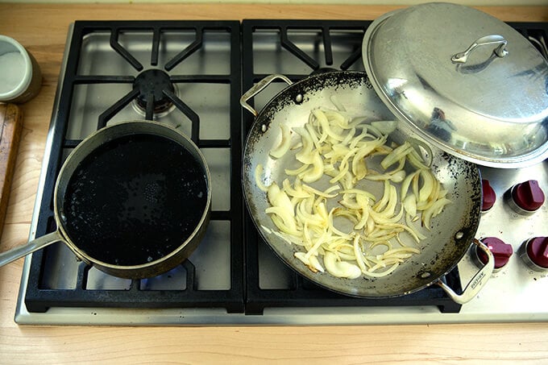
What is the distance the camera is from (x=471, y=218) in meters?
0.75

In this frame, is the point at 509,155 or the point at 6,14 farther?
the point at 6,14

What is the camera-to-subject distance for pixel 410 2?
1.01 m

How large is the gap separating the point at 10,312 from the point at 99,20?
0.59m

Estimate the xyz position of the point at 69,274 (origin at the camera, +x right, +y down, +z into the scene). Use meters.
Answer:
(-0.33, 0.15, 0.74)

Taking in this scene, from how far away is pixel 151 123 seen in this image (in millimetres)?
717

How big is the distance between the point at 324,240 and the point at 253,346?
0.20 m

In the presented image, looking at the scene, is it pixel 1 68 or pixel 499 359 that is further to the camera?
pixel 1 68

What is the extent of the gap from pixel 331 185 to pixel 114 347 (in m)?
0.45

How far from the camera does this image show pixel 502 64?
25.8 inches

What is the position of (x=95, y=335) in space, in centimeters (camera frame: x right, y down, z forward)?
(-28, 24, 71)

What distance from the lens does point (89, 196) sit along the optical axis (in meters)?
0.70

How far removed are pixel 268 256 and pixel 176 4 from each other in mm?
600

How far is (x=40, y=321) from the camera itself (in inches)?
27.6

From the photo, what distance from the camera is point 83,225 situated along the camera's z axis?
67cm

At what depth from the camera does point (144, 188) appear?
0.71 meters

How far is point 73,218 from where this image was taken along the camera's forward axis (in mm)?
673

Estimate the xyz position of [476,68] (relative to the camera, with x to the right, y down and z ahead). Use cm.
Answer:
(29, -16, 64)

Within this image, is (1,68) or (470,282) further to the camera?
(1,68)

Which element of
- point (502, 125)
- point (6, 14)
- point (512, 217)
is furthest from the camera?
point (6, 14)

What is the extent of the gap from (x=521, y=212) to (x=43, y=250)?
81cm

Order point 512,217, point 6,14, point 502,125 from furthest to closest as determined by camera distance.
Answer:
point 6,14 > point 512,217 > point 502,125

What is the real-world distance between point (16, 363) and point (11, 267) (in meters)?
0.15
